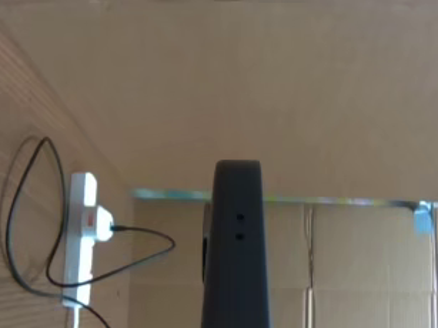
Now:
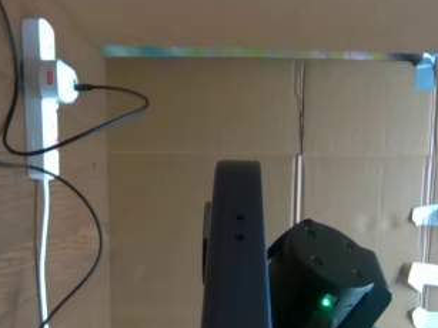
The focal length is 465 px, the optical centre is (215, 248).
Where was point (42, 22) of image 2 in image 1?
[88, 175]
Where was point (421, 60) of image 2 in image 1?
[418, 207]
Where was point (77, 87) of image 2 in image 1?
[112, 228]
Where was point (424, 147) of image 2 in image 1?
[428, 284]
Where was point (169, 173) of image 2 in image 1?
[186, 302]
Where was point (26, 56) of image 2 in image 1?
[72, 202]
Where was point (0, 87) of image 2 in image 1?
[49, 228]
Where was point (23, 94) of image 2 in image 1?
[66, 233]
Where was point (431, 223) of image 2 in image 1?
out of view
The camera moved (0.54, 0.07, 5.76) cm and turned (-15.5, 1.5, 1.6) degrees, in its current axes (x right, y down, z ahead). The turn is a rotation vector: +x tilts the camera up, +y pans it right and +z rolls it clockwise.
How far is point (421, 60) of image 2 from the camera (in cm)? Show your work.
Match in image 1: (418, 207)
Lens distortion: small
Without the rotation = (418, 207) rotated by (15.5, -1.5, -1.6) degrees = (413, 69)
Disparity in y = 69 - 60 = 9 px, too small to triangulate
Estimated depth ≈ 105.2 cm
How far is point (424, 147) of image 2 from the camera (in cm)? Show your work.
Match in image 1: (428, 284)
Lens distortion: small
Without the rotation = (428, 284) rotated by (15.5, -1.5, -1.6) degrees = (416, 151)
Disparity in x = 416 - 424 = -8 px, too small to triangulate
Estimated depth ≈ 107.4 cm
